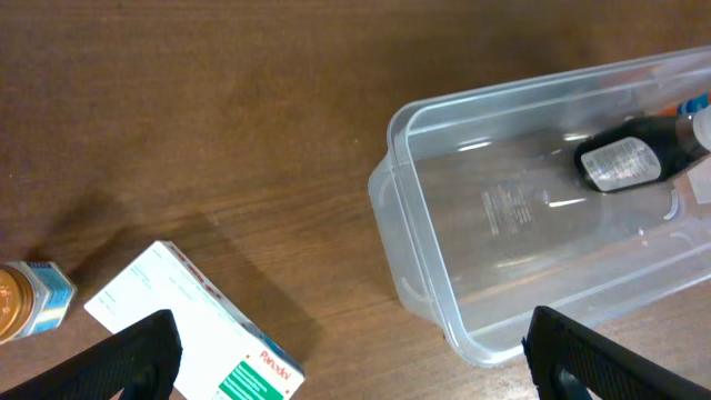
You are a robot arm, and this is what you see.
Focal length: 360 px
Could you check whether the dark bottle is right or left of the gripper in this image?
right
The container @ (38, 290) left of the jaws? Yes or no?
yes
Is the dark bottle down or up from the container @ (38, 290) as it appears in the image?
up
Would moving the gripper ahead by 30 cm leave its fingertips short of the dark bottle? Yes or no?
no
